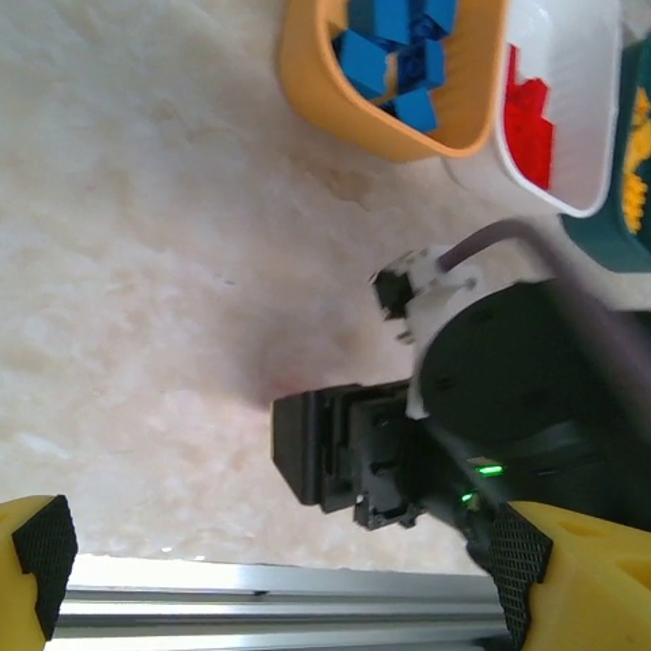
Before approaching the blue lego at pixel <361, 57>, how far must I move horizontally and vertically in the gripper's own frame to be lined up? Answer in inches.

The alignment correction needed for the blue lego at pixel <361, 57> in the tool frame is 2.1 inches to the right and 3.2 inches up.

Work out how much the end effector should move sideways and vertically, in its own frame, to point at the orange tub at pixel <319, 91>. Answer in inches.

It's 0.9 inches to the right and 2.4 inches up in the gripper's frame.

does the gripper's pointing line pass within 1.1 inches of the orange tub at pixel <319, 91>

No.

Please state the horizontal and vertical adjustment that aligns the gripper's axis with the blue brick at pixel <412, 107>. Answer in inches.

Aligning the claw with the blue brick at pixel <412, 107> in the tool frame takes 3.7 inches to the right and 1.9 inches up.

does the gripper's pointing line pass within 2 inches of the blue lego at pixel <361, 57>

No.

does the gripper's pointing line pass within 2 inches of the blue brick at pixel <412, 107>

No.

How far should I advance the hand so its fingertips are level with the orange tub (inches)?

11.6 inches along the approach axis.

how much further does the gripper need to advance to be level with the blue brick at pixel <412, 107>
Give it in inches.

Approx. 13.8 inches.

